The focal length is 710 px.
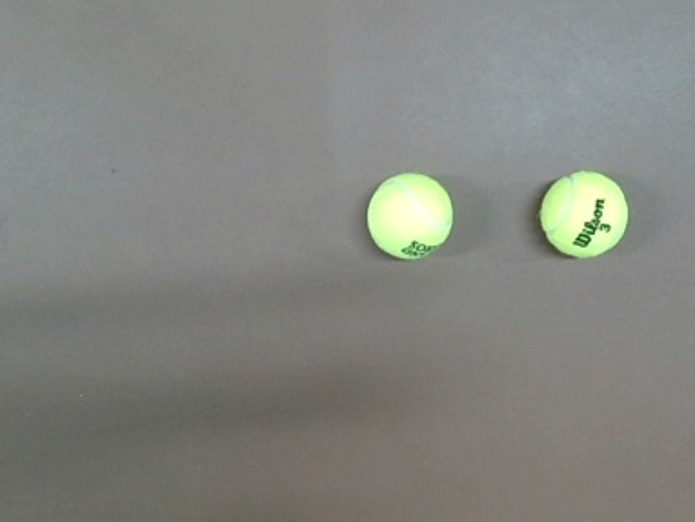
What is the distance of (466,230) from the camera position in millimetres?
589

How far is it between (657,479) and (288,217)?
400mm

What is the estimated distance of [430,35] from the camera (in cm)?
57.3

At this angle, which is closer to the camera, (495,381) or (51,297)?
(495,381)

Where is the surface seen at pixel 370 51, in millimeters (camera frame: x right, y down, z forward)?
(20, -170, 582)

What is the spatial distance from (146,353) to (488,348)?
299 millimetres

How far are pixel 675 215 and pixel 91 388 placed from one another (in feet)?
1.737

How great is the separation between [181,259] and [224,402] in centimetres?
13.2

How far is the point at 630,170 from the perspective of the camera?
0.563 meters

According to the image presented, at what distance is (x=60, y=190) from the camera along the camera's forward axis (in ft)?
2.076

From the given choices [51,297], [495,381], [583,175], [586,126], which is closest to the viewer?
[583,175]

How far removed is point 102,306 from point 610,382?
447mm

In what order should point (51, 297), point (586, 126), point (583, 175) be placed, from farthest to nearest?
point (51, 297) > point (586, 126) > point (583, 175)

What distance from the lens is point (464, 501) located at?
619mm

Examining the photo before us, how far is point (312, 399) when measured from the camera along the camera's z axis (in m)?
0.627

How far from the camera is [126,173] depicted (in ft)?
2.044

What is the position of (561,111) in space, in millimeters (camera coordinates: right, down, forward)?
(175, -123, 565)

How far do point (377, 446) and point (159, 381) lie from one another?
0.660 feet

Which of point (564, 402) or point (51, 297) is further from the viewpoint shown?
point (51, 297)

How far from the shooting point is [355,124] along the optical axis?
1.939ft

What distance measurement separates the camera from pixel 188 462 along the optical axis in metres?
0.650

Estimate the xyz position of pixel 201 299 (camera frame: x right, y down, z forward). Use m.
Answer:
(-0.124, 0.034, 0.628)

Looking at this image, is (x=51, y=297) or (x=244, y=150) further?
(x=51, y=297)
